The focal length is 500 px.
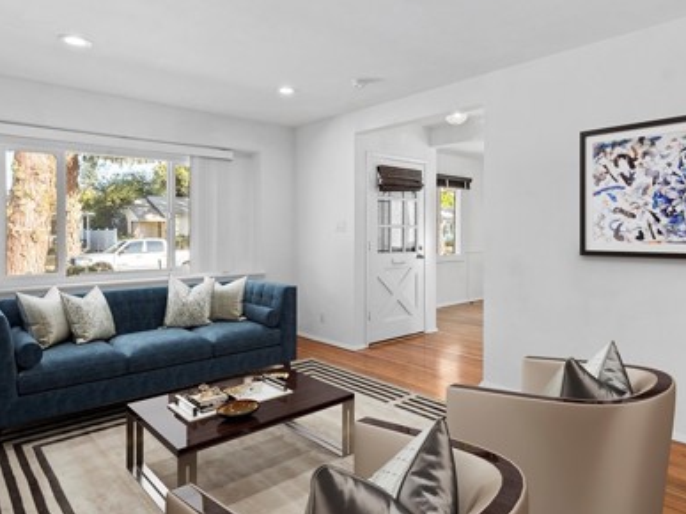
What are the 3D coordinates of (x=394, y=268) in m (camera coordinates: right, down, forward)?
(0.60, 0.12, 5.76)

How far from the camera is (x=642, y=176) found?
3.00 meters

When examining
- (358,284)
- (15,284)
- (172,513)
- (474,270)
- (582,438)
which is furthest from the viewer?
(474,270)

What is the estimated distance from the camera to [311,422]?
337cm

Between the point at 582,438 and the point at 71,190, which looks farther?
the point at 71,190

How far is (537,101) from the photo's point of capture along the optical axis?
3511mm

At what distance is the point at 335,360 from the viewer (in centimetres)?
490

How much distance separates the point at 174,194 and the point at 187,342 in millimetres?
1921

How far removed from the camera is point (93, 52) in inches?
136

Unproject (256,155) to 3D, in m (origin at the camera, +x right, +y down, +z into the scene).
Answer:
(-0.97, -1.18, 5.70)

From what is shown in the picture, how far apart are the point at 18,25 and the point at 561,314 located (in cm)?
393

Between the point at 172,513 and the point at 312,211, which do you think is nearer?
the point at 172,513

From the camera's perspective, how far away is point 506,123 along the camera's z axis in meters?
3.72

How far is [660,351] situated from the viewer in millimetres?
3012

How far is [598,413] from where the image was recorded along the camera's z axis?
1.58m

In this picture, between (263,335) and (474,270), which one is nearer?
(263,335)

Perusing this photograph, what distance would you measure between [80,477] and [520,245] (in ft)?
10.1

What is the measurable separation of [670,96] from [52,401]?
4196 millimetres

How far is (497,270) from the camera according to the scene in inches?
151

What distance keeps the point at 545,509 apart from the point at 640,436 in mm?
392

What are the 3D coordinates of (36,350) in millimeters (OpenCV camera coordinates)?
(-1854, 552, 3196)

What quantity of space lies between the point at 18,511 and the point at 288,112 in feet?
13.0

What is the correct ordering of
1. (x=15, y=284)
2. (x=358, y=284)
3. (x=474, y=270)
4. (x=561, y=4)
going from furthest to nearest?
(x=474, y=270) → (x=358, y=284) → (x=15, y=284) → (x=561, y=4)
